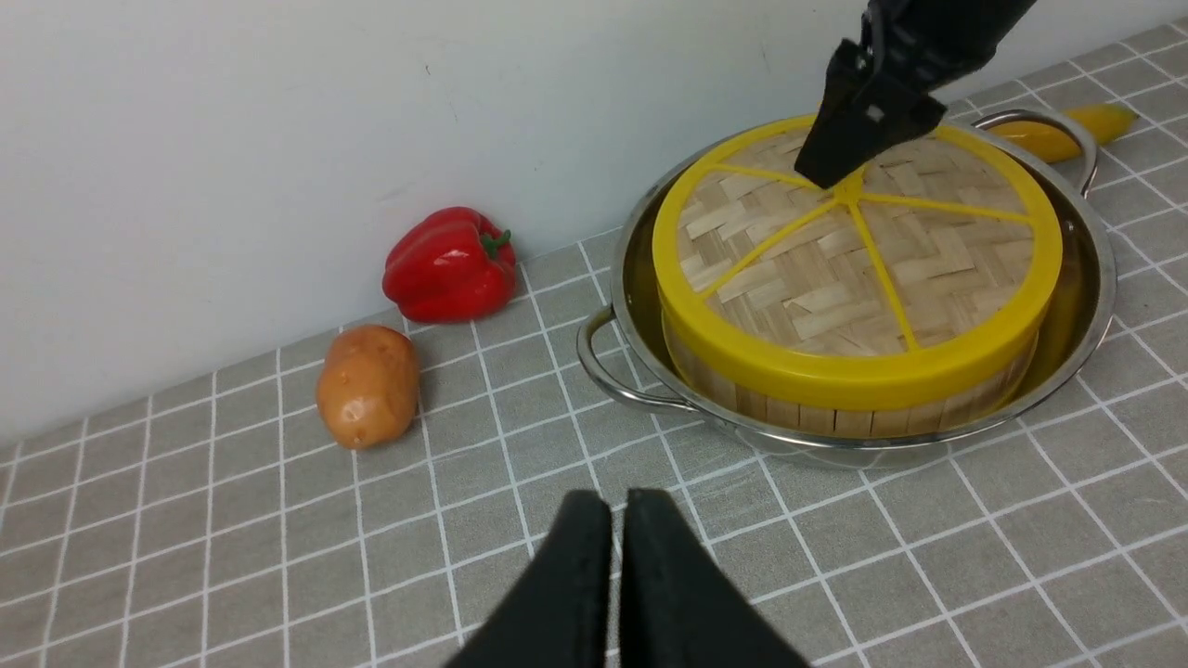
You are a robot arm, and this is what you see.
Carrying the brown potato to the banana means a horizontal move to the right in the frame.
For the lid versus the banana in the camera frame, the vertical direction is down.
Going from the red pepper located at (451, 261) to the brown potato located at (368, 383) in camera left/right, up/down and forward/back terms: 4.2 centimeters left, 7.9 centimeters down and 4.5 centimeters back.
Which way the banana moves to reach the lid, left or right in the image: left.
